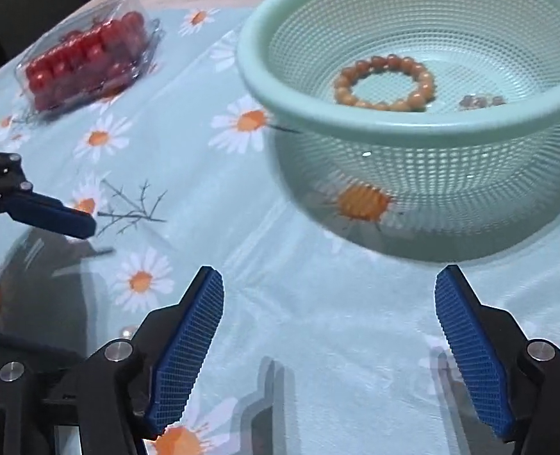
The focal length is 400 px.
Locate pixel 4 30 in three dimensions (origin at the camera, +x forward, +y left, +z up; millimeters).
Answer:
(1250, 1244, 786)

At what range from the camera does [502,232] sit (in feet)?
0.557

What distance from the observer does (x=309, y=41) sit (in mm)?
252

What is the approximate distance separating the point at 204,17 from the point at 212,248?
0.301 meters

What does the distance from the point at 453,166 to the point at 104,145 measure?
0.842 ft

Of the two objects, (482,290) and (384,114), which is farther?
(482,290)

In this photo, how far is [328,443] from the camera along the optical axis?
140 mm

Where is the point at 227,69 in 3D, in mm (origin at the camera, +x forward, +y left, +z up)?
(312, 47, 131)

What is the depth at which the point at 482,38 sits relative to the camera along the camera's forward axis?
0.791 ft

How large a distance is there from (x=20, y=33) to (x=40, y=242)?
1.691m

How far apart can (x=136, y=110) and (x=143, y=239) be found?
137mm

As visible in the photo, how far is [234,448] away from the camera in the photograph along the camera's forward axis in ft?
0.476

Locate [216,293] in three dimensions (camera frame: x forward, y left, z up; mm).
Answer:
(120, 20, -21)

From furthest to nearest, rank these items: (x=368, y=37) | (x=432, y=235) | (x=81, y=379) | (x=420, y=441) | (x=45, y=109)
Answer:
(x=45, y=109)
(x=368, y=37)
(x=432, y=235)
(x=420, y=441)
(x=81, y=379)

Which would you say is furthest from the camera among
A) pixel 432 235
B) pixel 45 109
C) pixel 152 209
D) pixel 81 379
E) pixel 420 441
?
pixel 45 109

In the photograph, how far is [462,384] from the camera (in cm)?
14.1

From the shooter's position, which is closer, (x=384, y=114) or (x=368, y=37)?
(x=384, y=114)

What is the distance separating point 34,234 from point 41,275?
0.042 m

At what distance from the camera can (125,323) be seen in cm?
19.7

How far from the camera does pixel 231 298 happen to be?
7.63 inches

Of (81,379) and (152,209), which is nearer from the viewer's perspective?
(81,379)

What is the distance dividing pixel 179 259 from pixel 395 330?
12.0 centimetres

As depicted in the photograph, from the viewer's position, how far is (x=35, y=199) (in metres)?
0.191
